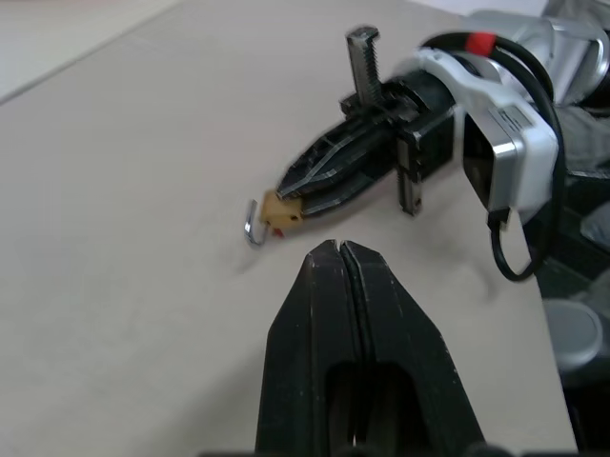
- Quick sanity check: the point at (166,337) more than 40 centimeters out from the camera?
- Nope
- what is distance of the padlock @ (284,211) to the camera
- 20.6 centimeters
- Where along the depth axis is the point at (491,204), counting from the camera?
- 18.4 centimeters
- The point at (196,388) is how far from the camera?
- 15.6 centimeters
